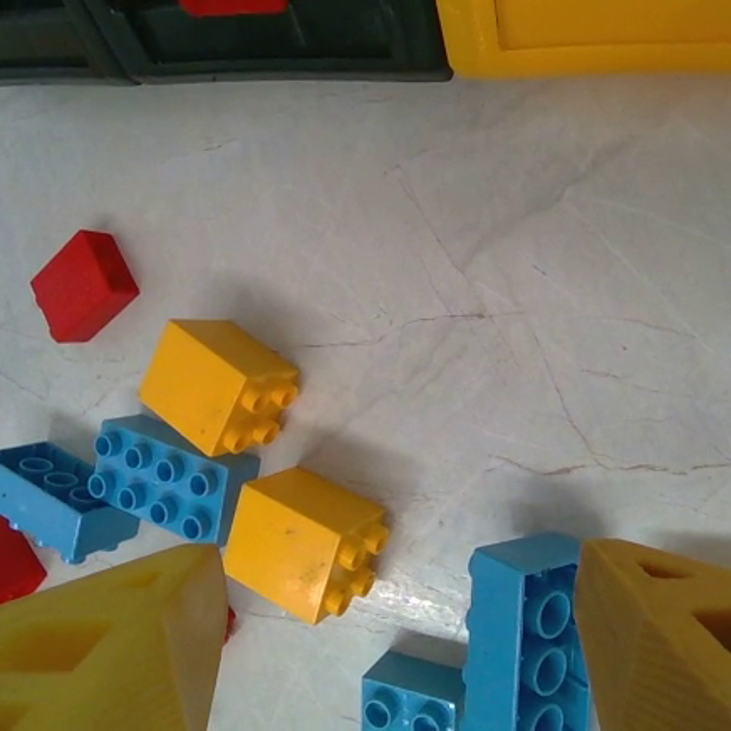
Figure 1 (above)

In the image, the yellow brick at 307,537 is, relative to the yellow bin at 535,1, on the left.
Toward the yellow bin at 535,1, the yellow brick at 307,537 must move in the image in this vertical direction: up.
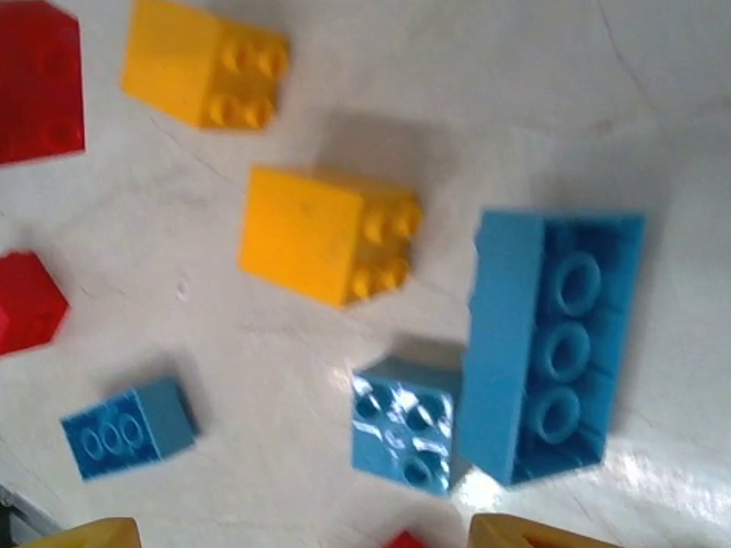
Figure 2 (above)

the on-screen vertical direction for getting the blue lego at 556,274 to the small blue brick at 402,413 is down
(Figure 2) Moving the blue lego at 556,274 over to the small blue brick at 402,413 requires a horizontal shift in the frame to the left.
